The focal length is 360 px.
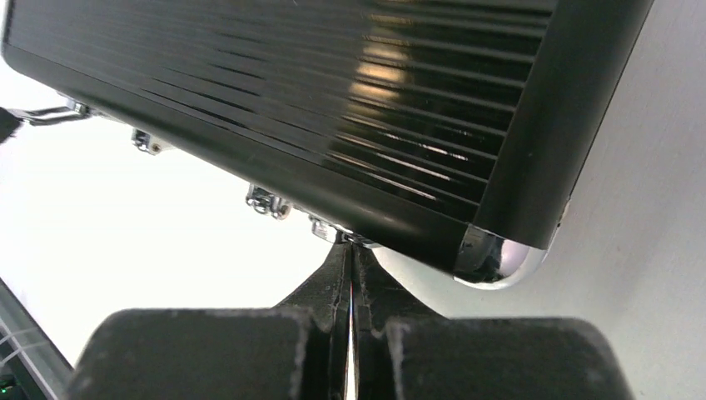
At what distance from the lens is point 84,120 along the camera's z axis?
0.983ft

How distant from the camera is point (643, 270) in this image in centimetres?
11.5

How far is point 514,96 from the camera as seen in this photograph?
75 millimetres

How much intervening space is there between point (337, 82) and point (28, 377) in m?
0.45

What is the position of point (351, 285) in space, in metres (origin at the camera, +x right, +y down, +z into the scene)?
(-0.001, 0.022, 0.094)

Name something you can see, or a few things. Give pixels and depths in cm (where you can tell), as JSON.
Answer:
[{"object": "corner cap", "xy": [499, 258], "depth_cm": 7.6}, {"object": "small chrome fitting", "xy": [330, 229]}]

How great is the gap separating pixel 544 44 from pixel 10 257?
1.695 ft

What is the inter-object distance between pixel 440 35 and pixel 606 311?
106 mm

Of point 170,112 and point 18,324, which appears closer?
point 170,112

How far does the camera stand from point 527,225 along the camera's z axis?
0.07m

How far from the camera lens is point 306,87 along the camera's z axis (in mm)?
101

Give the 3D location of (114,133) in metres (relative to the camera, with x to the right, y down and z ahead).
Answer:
(-0.187, -0.051, 0.276)

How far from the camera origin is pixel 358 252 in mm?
117

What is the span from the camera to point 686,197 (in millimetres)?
110

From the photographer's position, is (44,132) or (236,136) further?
(44,132)

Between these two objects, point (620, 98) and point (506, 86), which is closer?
point (506, 86)

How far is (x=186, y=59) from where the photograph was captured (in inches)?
4.98

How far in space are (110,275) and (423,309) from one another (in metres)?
0.29
